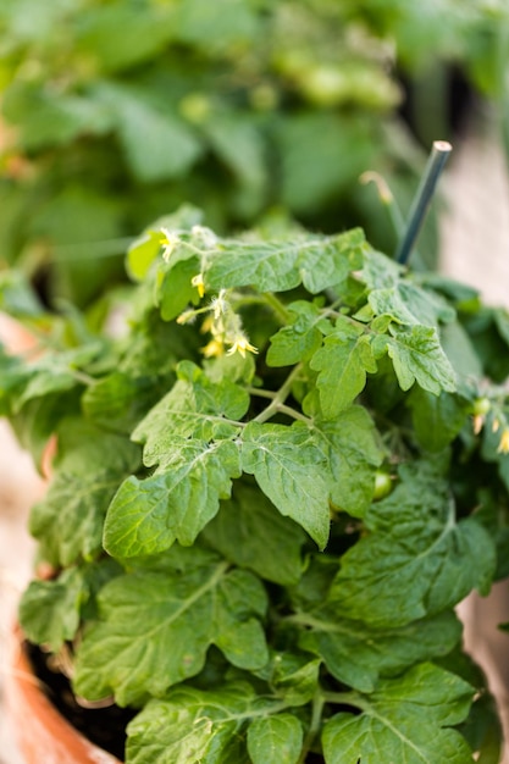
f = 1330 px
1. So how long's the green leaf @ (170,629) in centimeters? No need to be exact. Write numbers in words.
Nine centimetres
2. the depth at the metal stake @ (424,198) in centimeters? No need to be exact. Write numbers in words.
Sixty-four centimetres
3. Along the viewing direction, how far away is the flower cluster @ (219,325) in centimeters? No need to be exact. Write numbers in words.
Fifty-six centimetres
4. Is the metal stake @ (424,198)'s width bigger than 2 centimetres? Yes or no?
No
